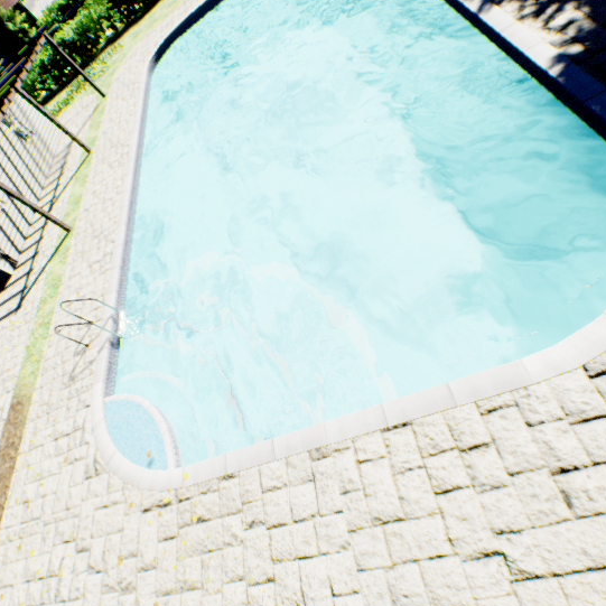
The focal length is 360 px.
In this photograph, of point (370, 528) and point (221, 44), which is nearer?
point (370, 528)

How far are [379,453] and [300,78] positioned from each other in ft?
50.2

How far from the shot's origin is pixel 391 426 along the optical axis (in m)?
4.48

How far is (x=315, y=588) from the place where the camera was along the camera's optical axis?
4043 millimetres

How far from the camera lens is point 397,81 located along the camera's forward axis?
1161 centimetres

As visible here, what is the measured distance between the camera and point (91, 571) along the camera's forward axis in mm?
5517

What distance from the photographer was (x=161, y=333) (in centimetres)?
946

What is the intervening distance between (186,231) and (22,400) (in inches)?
292

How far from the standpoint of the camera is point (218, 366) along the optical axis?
7.34 m

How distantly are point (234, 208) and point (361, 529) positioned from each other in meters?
10.7

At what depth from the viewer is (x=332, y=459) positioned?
463 centimetres

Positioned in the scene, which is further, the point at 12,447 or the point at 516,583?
the point at 12,447

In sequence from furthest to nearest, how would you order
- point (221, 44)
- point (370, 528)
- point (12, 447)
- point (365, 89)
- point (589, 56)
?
1. point (221, 44)
2. point (365, 89)
3. point (12, 447)
4. point (589, 56)
5. point (370, 528)

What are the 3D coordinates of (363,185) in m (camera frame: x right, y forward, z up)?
(1.62, 9.91, 3.17)

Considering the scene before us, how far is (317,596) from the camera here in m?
4.00

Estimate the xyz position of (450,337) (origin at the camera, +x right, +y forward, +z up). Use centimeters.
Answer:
(270, 669, -65)

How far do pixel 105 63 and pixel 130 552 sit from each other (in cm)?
2496

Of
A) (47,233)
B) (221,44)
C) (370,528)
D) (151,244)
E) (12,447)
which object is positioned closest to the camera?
(370,528)

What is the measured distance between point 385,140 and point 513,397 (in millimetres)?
8486

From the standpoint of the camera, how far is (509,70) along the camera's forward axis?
709cm

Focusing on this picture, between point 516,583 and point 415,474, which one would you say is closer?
point 516,583

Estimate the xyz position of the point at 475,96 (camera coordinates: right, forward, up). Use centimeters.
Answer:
(424, 924, 508)

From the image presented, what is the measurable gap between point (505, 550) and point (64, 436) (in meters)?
8.09
